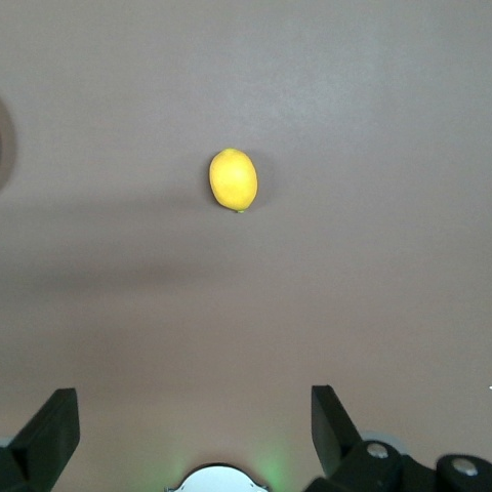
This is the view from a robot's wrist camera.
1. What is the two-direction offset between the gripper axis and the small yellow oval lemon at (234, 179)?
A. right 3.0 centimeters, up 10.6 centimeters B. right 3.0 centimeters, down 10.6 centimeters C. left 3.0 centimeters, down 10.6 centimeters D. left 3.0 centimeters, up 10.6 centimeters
A.
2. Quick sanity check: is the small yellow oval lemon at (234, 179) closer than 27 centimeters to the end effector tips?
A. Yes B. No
B.
